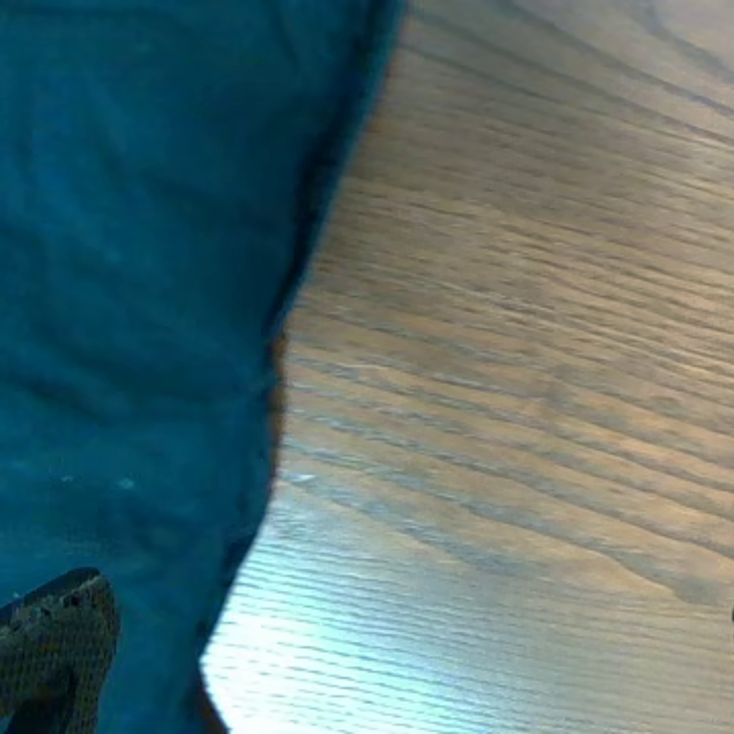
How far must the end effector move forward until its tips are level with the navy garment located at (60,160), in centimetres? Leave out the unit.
12.1
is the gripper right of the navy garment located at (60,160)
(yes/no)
Yes.
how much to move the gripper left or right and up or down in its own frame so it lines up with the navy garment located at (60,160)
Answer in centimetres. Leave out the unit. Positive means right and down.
(-10.4, -4.3)
